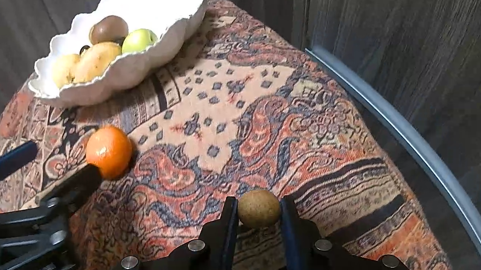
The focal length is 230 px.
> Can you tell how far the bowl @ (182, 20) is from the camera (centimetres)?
18.4 cm
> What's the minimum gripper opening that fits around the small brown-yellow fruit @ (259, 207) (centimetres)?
2.1 cm
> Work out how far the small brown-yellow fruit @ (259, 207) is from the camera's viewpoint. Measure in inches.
4.2 in
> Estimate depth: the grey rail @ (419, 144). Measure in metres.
0.239 m
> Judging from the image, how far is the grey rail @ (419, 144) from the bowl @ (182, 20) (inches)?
12.2 in
